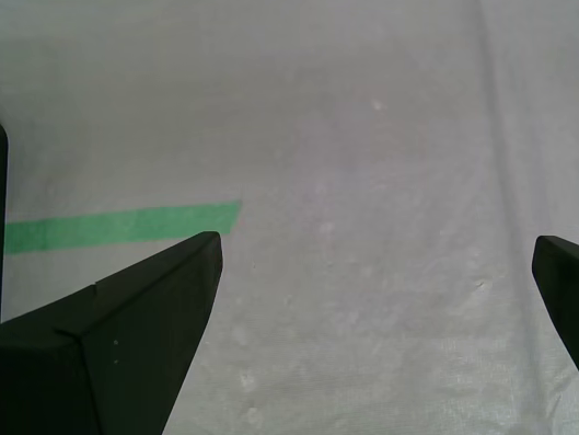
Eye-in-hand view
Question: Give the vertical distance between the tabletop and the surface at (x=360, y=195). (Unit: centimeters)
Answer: It's 0.0 cm up.

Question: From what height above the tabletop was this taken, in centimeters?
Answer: The camera is at 25.5 cm.

